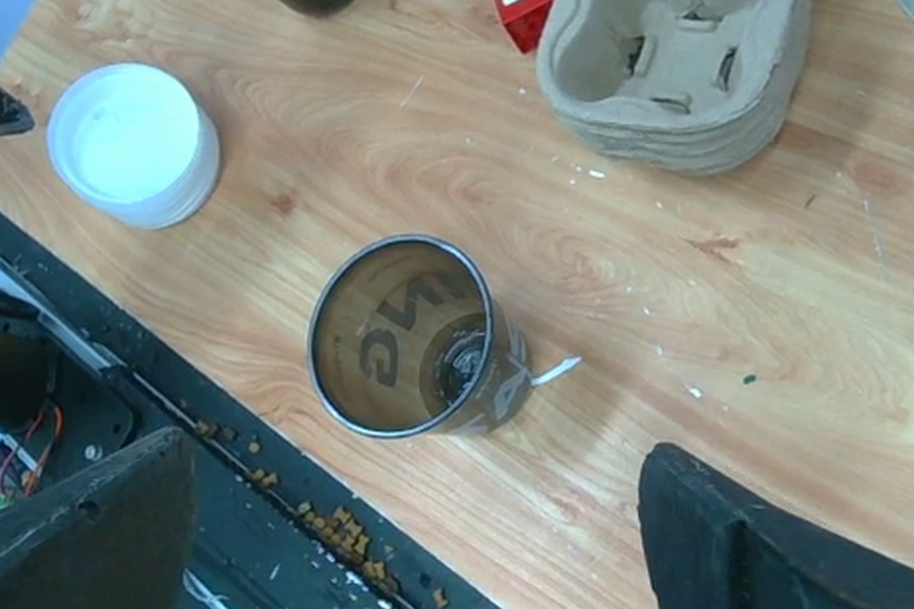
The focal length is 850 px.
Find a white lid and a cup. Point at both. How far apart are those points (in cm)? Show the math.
White lid: at (129, 135), depth ≈ 52.4 cm
Cup: at (412, 341), depth ≈ 42.5 cm
Gap in the image plane ≈ 22.2 cm
Depth gap = 52.4 - 42.5 = 9.9 cm
Straight-line distance = sqrt(gap in the image plane^2 + depth gap^2) = sqrt(22.2^2 + 9.9^2) = 24.3 cm
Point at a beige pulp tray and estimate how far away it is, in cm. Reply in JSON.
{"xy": [680, 16], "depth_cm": 39.4}
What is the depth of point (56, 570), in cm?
9.7
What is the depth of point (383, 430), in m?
0.351
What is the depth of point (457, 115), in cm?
48.4
